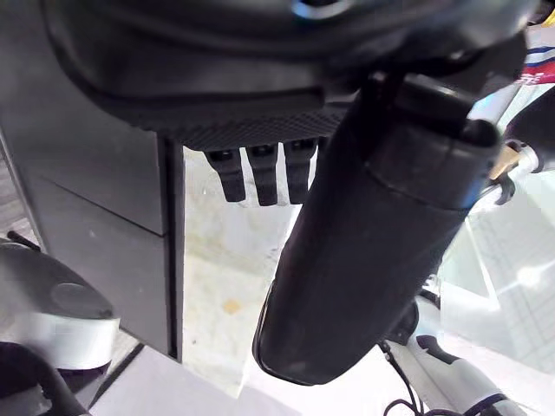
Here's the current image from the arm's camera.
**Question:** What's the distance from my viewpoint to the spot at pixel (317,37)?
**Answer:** 4.2 cm.

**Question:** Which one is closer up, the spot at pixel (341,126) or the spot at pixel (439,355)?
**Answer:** The spot at pixel (341,126).

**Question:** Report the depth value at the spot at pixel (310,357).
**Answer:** 7.3 cm.

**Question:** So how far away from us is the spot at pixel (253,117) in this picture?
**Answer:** 6.0 cm.

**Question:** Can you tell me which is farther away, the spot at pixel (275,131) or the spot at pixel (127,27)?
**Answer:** The spot at pixel (275,131).

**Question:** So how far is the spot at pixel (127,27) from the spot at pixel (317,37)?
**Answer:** 3.0 cm.

